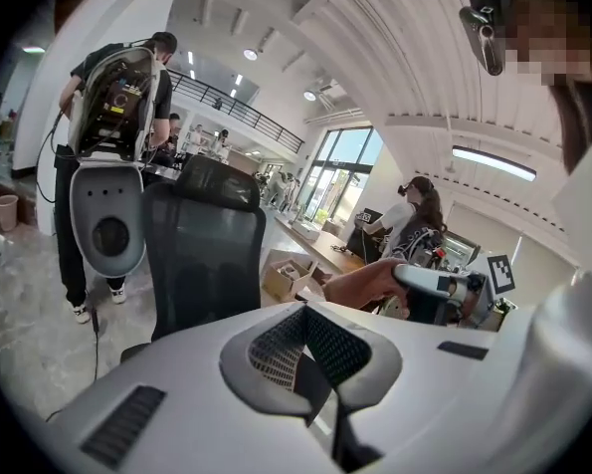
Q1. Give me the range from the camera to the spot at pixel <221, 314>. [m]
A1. 0.636

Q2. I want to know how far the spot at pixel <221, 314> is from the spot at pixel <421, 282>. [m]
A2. 0.770

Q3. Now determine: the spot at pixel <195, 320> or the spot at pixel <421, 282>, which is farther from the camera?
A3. spot at pixel <195, 320>

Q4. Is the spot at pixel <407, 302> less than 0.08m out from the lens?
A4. no

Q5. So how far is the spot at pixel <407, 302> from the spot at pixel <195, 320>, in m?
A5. 0.733

